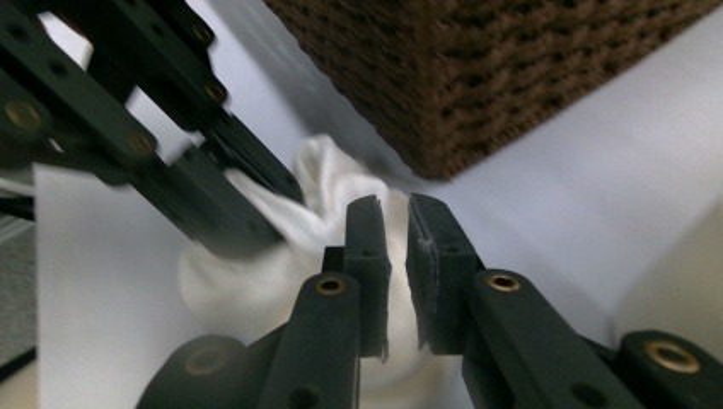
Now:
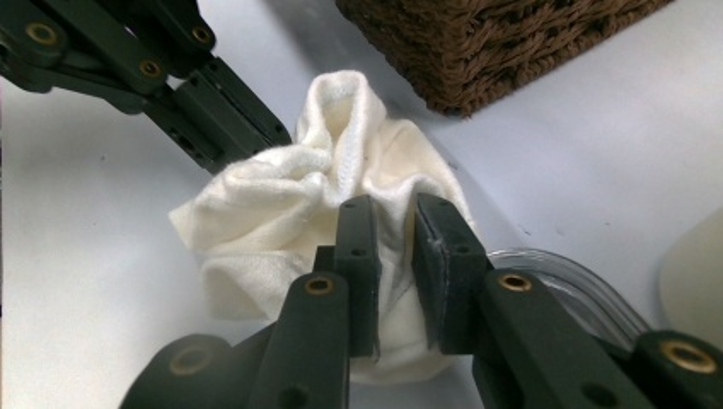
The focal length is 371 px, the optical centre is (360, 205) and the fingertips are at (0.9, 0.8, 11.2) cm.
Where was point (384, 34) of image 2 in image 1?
[373, 113]
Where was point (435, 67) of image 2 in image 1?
[417, 144]
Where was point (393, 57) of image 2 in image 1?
[382, 131]
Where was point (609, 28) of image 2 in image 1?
[563, 101]
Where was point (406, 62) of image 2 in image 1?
[393, 137]
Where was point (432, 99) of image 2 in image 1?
[416, 168]
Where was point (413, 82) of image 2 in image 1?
[401, 154]
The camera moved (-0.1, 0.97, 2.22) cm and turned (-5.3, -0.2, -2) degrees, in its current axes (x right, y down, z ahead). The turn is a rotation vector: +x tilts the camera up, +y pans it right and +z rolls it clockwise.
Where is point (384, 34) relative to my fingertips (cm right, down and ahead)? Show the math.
Match in image 1: (373, 113)
Lens distortion: small
Without the rotation = (373, 113) rotated by (5.3, 0.2, 2) degrees = (379, 76)
Disparity in y = 76 - 34 = 42 px
Pixels from centre = 76 - 205 = -129 px
Depth = (focal length * move down - pixels from centre * move ahead) / disparity = (371 * 0.97 - (-129) * 2.22) / 42 = (359.87 - (-286.38)) / 42 = 646.25 / 42 = 15.4 cm
Right of the camera = (x - centre x) * depth / focal length = (384 - 360) * 15.4 / 371 = 1.0 cm
Down from the camera = (y - centre y) * depth / focal length = (34 - 205) * 15.4 / 371 = -7.1 cm
From the fingertips = (right, down, depth) - fingertips = (1.0, -7.1, 15.4) - (0.9, 0.8, 11.2) = (0.1, -7.9, 4.2) cm
Is that point where the fingertips would close? no
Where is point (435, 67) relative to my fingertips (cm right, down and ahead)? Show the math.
Match in image 1: (417, 144)
Lens distortion: small
Without the rotation = (417, 144) rotated by (5.3, 0.2, 2) degrees = (422, 110)
Disparity in y = 110 - 67 = 43 px
Pixels from centre = 110 - 205 = -95 px
Depth = (focal length * move down - pixels from centre * move ahead) / disparity = (371 * 0.97 - (-95) * 2.22) / 43 = (359.87 - (-210.9)) / 43 = 570.77 / 43 = 13.3 cm
Right of the camera = (x - centre x) * depth / focal length = (435 - 360) * 13.3 / 371 = 2.7 cm
Down from the camera = (y - centre y) * depth / focal length = (67 - 205) * 13.3 / 371 = -4.9 cm
From the fingertips = (right, down, depth) - fingertips = (2.7, -4.9, 13.3) - (0.9, 0.8, 11.2) = (1.8, -5.7, 2.1) cm
Is that point where the fingertips would close? no
